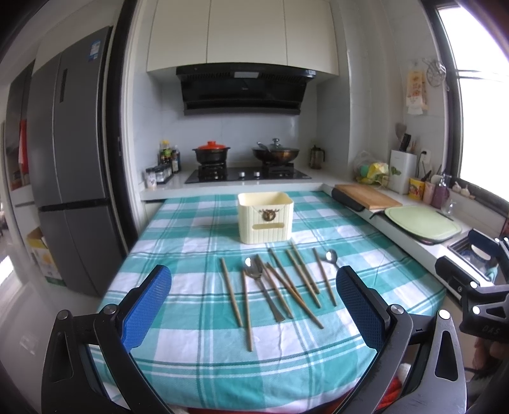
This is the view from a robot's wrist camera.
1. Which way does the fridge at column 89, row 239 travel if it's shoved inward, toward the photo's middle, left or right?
right
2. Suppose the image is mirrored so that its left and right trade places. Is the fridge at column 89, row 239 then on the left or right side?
right
